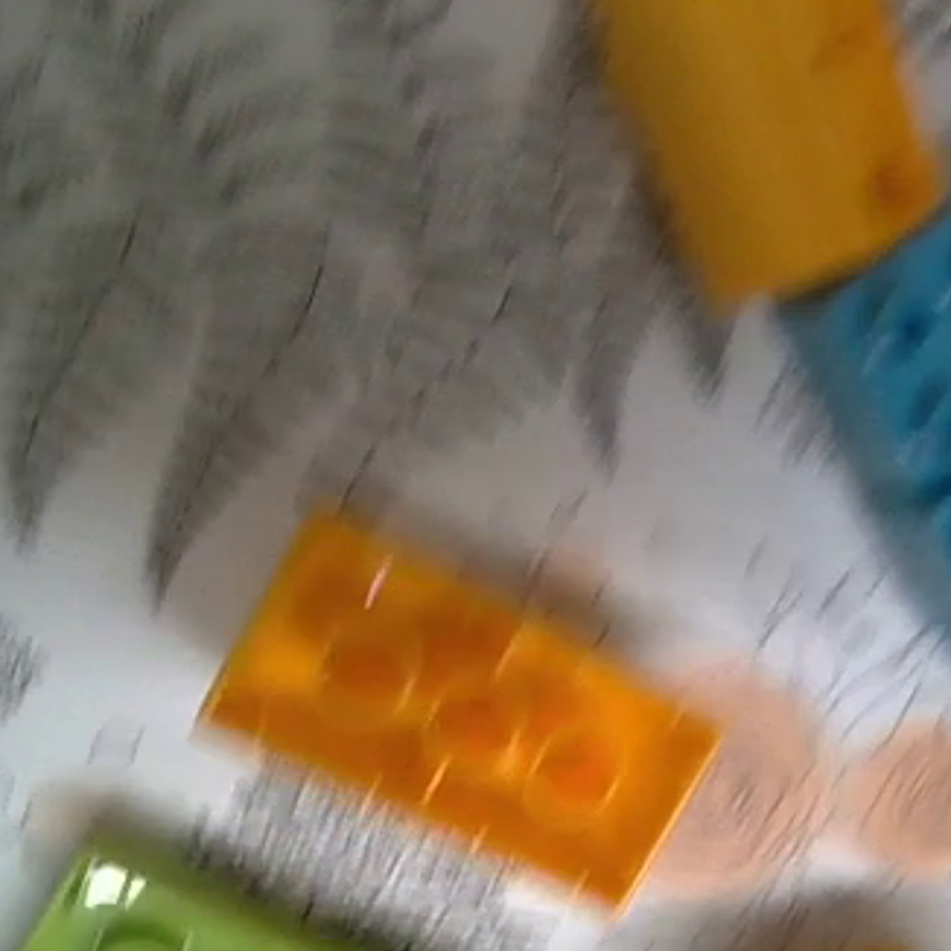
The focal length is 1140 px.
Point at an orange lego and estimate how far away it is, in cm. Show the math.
Location: (380, 672)
Opposite edges: (259, 612), (672, 818)
Apparent size = √((672 − 259)² + (818 − 612)²) = 462 px
Actual size ≈ 6.2 cm
Distance = focal length × actual size / apparent size = 1140 × 6.2 / 462 = 15.3 cm
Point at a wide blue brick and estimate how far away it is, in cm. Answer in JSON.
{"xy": [949, 351], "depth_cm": 15.8}
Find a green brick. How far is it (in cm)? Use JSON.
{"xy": [141, 949], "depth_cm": 15.7}
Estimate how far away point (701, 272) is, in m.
0.15
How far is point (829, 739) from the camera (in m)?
0.19
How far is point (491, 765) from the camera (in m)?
0.15
